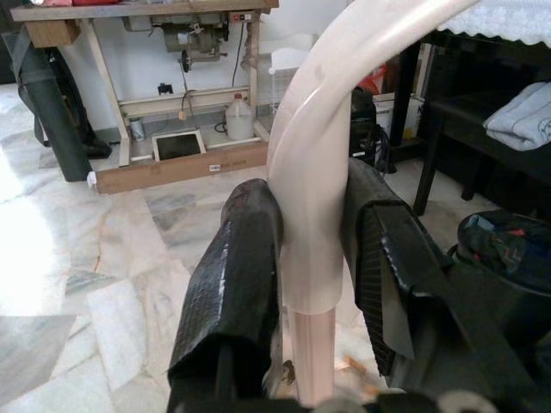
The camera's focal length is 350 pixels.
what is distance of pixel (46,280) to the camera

119.4cm or so.

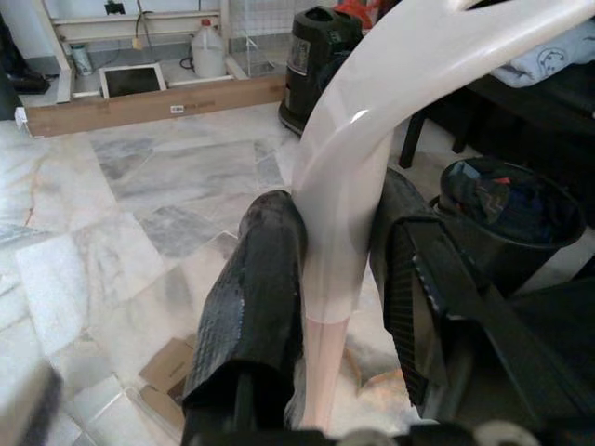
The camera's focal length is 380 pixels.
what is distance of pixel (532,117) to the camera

92.4cm or so.

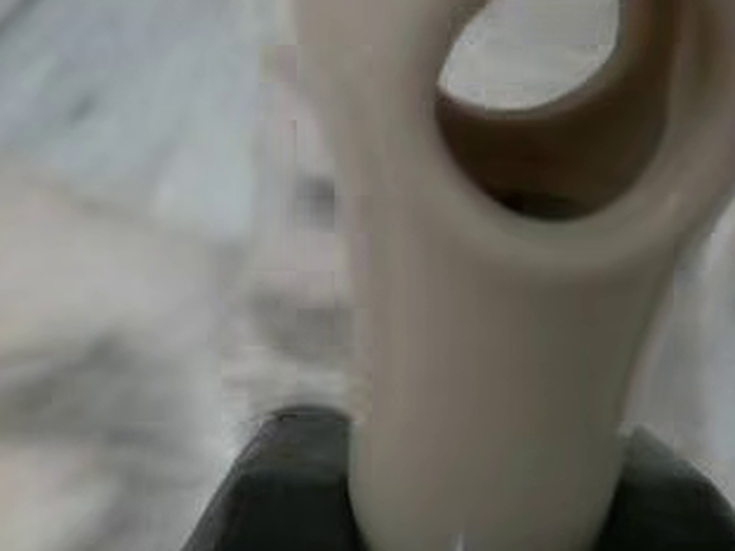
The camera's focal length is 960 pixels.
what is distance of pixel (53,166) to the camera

83.1cm or so.

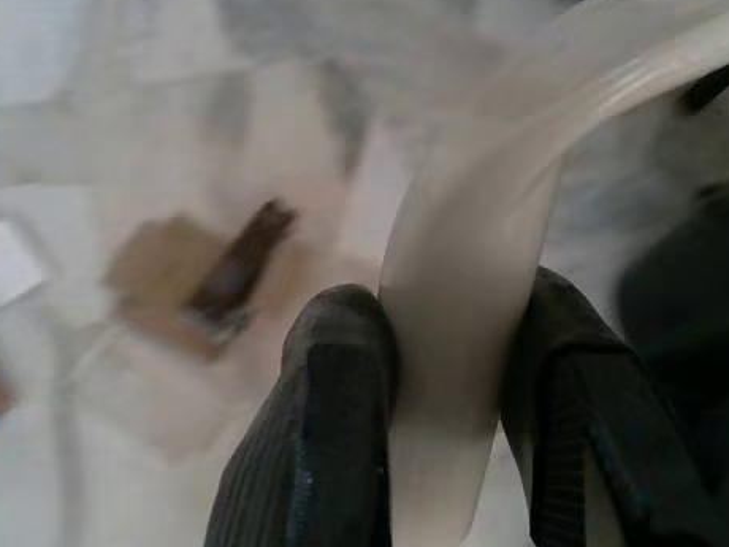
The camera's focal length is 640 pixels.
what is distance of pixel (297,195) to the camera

91.2cm or so.

